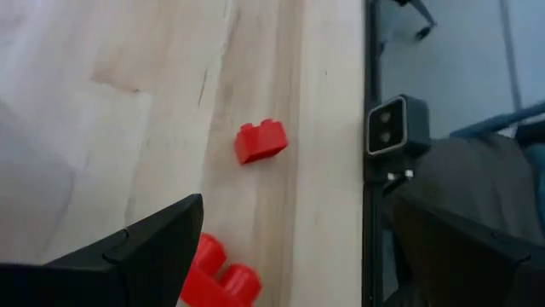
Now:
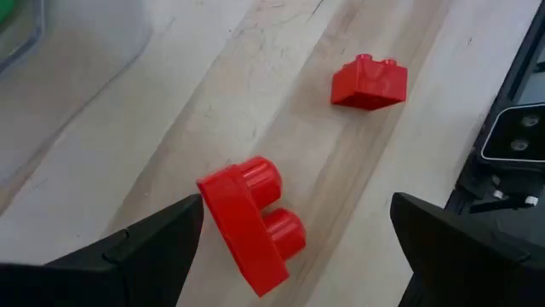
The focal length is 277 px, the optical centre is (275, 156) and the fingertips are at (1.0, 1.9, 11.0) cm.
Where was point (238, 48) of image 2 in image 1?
[150, 152]
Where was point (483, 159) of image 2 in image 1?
[370, 155]
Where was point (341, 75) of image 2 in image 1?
[238, 142]
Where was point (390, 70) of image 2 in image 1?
[269, 128]
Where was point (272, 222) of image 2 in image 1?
[227, 280]
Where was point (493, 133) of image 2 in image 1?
[369, 133]
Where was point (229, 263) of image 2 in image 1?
out of view
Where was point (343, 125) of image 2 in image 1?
[257, 176]
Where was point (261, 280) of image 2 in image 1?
out of view
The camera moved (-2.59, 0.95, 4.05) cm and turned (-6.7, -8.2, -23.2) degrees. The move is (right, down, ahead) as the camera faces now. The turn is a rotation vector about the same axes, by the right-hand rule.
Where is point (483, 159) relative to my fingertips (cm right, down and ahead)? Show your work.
In image 1: (370, 155)
Lens distortion: small
Without the rotation = (370, 155) rotated by (6.7, 8.2, 23.2) degrees = (414, 170)
Parallax in x = 414 - 483 = -69 px
Pixels from centre = 414 - 275 = 139 px
Depth = (focal length * move right - pixels from centre * move ahead) / parallax = (277 * (-2.59) - 139 * 4.05) / (-69) = (-717.43 - 562.95) / (-69) = -1280.38 / (-69) = 18.6 cm
Right of the camera ≈ 14.2 cm
Down from the camera ≈ 0.2 cm
Offset = (right, down, depth) - fingertips = (14.2, 0.2, 18.6) - (1.0, 1.9, 11.0) = (13.2, -1.7, 7.6) cm
Between the fingers? no
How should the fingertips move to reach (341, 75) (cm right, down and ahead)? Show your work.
In image 1: (238, 142)
Lens distortion: small
Without the rotation = (238, 142) rotated by (6.7, 8.2, 23.2) degrees = (292, 105)
Parallax in x = 292 - 341 = -49 px
Pixels from centre = 292 - 275 = 17 px
Depth = (focal length * move right - pixels from centre * move ahead) / parallax = (277 * (-2.59) - 17 * 4.05) / (-49) = (-717.43 - 68.85) / (-49) = -786.28 / (-49) = 16.0 cm
Right of the camera = (x - centre x) * depth / focal length = (341 - 275) * 16.0 / 277 = 3.8 cm
Down from the camera = (y - centre y) * depth / focal length = (75 - 156) * 16.0 / 277 = -4.7 cm
Offset = (right, down, depth) - fingertips = (3.8, -4.7, 16.0) - (1.0, 1.9, 11.0) = (2.8, -6.6, 5.0) cm
Between the fingers? no
